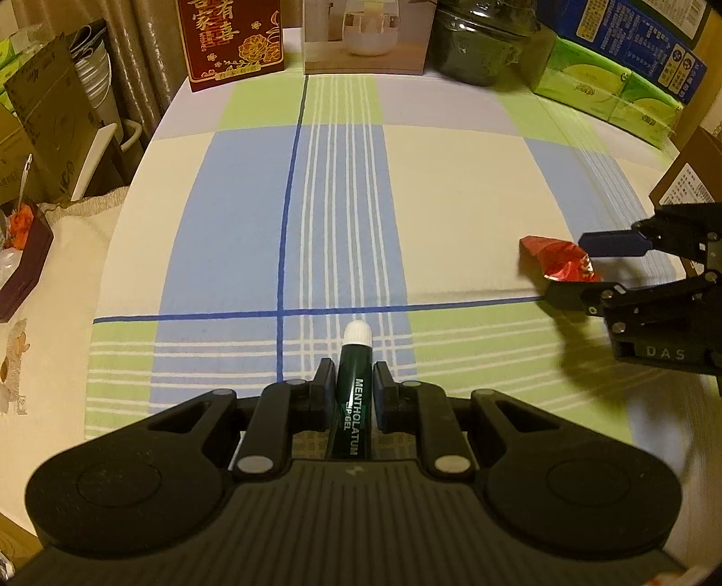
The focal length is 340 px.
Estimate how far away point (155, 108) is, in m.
1.063
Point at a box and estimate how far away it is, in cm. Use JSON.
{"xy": [231, 41], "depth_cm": 24.8}
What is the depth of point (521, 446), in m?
0.061
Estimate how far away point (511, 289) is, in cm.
19.9
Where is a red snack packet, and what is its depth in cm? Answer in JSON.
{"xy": [562, 261], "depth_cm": 18.6}
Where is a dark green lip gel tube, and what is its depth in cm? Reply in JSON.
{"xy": [349, 440], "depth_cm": 11.2}
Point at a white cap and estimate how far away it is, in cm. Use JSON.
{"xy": [357, 332], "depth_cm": 17.1}
